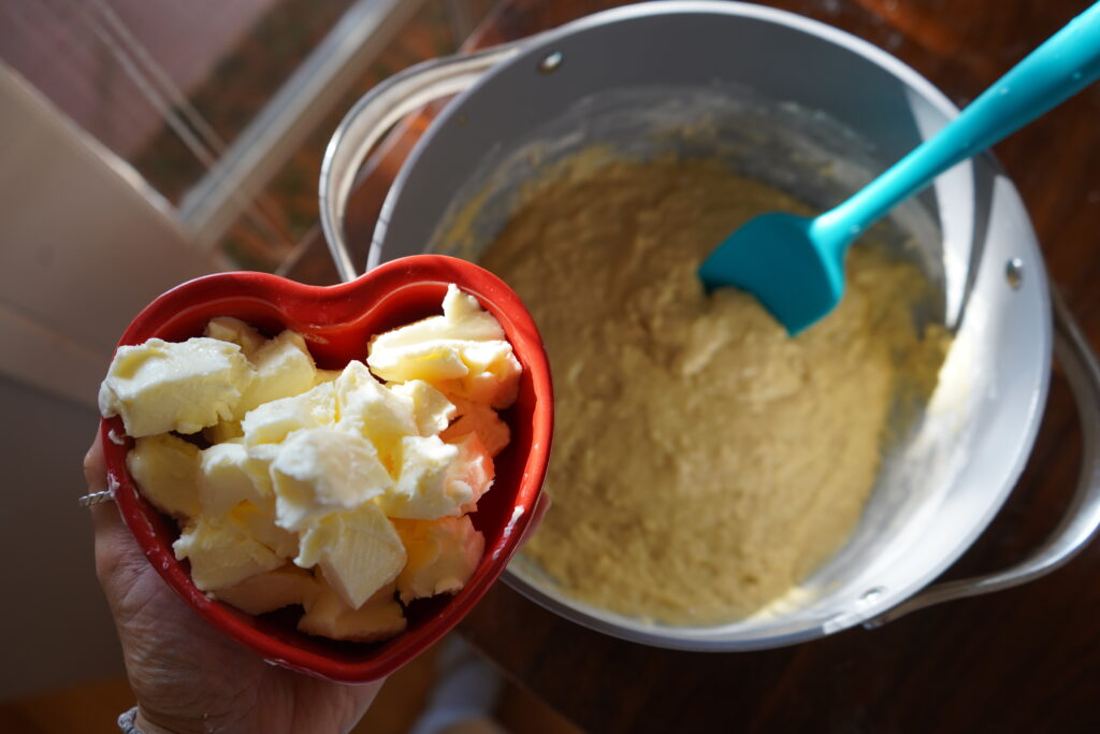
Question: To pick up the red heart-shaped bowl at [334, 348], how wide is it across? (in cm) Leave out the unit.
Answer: 12.3

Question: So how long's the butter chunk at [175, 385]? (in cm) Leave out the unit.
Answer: 4.3

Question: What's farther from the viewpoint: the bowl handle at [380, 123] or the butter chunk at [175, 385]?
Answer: bowl handle

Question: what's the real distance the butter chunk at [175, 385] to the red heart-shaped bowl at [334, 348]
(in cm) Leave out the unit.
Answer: 5.8

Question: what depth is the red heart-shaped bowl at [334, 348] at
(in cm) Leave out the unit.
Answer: 30.7

